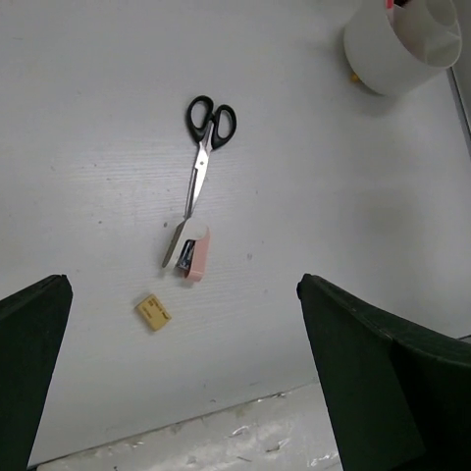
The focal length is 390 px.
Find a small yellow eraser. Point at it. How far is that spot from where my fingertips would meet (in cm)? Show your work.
Where the fingertips would meet: at (184, 283), depth ≈ 14.9 cm
Small yellow eraser: at (150, 308), depth ≈ 39.0 cm
Ahead = object depth − fingertip depth = 39.0 − 14.9 = 24.1 cm
Right of the fingertips ≈ -4.4 cm
Down from the fingertips ≈ 5.2 cm
Total distance = √(ahead² + right² + down²) = √(24.1² + (-4.4)² + 5.2²) = 25.0 cm
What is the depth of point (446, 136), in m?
0.64
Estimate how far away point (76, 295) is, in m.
0.38
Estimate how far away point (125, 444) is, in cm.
36.7
